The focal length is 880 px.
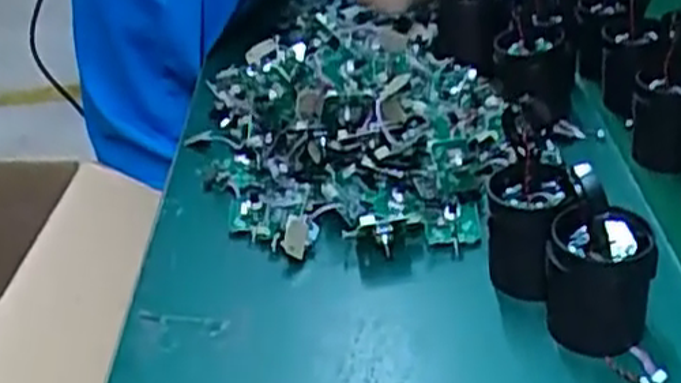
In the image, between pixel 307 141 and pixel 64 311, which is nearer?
pixel 307 141

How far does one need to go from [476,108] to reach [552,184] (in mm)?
150

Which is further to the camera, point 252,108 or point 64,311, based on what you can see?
point 64,311

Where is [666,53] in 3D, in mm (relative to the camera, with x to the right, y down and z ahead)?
(243, -102, 646)

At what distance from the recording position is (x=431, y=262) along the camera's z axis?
584 millimetres

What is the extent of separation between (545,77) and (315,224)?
27.0cm

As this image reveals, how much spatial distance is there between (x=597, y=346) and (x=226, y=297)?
229mm

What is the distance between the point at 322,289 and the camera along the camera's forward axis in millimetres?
567

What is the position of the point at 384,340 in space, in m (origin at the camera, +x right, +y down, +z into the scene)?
(0.026, 0.087, 0.515)

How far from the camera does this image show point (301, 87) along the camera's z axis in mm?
639

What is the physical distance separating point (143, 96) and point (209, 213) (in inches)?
13.05

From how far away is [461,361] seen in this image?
497 millimetres

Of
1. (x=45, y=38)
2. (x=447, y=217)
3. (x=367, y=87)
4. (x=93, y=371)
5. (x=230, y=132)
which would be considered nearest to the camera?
(x=447, y=217)

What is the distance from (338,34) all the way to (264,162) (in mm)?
121

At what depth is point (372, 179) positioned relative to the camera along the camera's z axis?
63.1 centimetres

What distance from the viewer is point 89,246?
2.497 ft

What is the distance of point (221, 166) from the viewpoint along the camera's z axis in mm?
682

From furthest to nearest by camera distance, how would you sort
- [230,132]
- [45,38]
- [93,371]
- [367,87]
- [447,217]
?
[45,38] > [93,371] > [230,132] > [367,87] > [447,217]

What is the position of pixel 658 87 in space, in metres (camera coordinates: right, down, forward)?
(0.242, -0.079, 0.661)

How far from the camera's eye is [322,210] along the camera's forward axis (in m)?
0.604

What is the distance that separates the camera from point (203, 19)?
79.4 cm

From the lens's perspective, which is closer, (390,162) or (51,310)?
(390,162)

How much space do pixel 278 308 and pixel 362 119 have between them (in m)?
0.154
